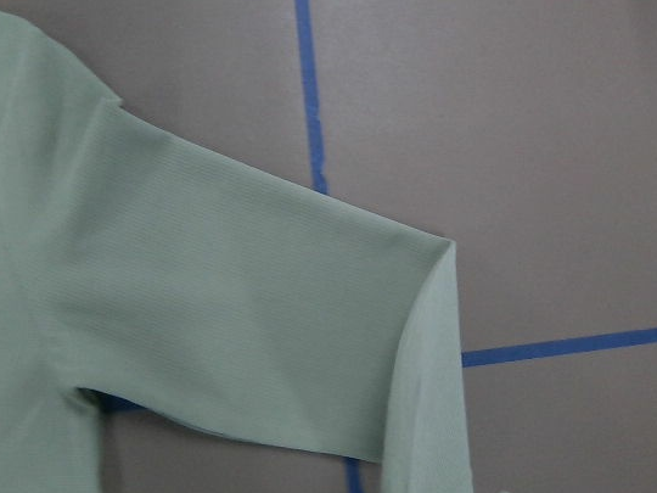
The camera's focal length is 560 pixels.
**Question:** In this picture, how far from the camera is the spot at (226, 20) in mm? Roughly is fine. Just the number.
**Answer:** 389

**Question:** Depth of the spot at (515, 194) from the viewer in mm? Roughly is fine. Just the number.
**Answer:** 389

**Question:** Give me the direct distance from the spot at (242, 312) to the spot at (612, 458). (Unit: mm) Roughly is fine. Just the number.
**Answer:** 262

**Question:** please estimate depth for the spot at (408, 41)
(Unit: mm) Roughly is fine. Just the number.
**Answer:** 397

